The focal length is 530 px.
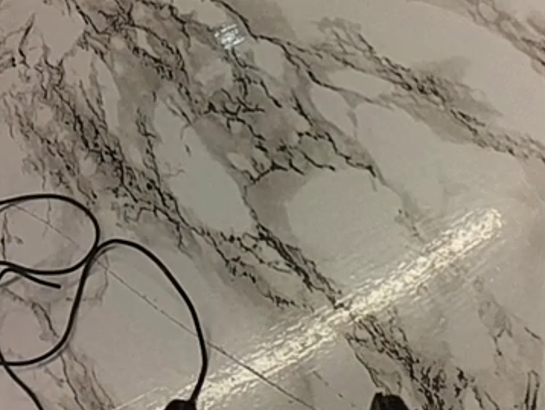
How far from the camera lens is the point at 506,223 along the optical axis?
20.0 centimetres

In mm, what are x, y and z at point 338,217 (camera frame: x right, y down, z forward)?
(27, 5, 211)

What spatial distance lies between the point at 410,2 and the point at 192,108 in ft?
0.378

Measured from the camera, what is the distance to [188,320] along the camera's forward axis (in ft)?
0.688

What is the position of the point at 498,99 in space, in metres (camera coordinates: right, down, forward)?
(0.100, -0.045, 0.213)

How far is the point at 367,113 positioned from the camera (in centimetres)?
22.1

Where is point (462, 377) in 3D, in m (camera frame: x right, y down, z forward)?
(0.072, 0.067, 0.187)

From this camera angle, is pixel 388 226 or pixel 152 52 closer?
pixel 388 226

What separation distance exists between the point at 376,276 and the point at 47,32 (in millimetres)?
214

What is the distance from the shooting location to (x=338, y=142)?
0.219 meters

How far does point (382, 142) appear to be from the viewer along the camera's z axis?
21.6 cm

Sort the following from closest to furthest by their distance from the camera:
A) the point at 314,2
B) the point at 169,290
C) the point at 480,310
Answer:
1. the point at 480,310
2. the point at 169,290
3. the point at 314,2

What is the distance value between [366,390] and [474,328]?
0.158ft

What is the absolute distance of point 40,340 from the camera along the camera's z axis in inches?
8.53

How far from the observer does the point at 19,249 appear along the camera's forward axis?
0.230 metres

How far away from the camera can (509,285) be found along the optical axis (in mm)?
193

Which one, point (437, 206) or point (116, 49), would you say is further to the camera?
point (116, 49)

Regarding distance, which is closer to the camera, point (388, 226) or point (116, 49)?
point (388, 226)

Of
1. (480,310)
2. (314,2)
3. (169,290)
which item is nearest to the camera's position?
(480,310)

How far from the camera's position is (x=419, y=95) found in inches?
8.64

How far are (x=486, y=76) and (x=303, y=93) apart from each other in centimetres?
8.3

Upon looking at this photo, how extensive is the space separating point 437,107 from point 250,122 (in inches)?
3.23
